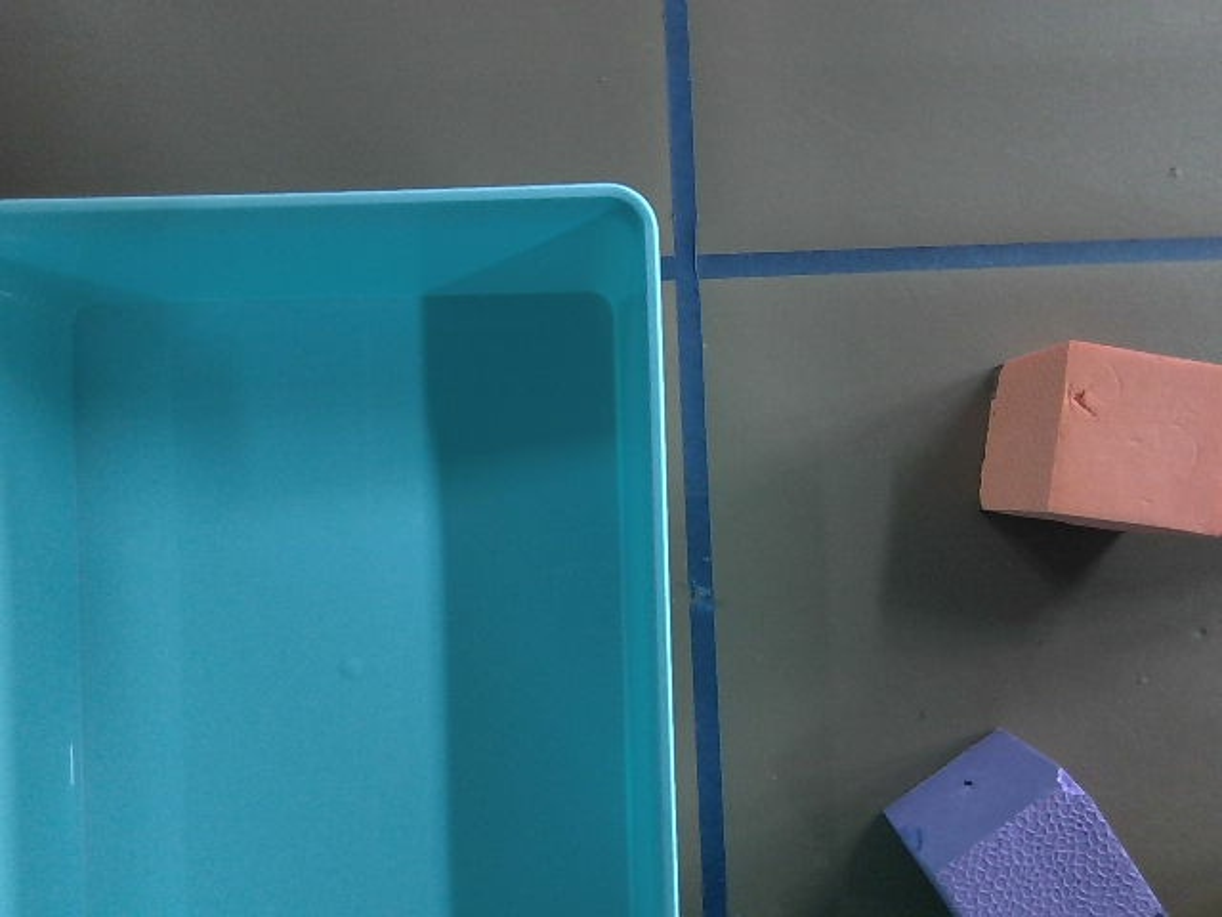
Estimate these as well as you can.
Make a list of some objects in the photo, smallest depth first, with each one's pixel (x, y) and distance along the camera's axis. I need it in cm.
- purple foam block: [1001, 828], 31.0 cm
- orange foam block: [1100, 436], 31.1 cm
- turquoise plastic bin: [333, 532], 36.3 cm

